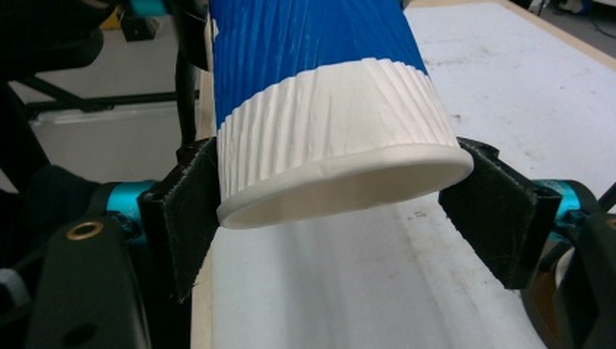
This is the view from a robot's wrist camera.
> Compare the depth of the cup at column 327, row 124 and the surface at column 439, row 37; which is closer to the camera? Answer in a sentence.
The cup at column 327, row 124 is in front.
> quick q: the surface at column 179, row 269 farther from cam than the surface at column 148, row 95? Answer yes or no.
no
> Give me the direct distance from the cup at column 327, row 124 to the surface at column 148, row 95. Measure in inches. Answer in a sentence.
My estimate is 69.5 inches.
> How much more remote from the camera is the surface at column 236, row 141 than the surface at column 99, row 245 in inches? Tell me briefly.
Around 0.8 inches, I think.
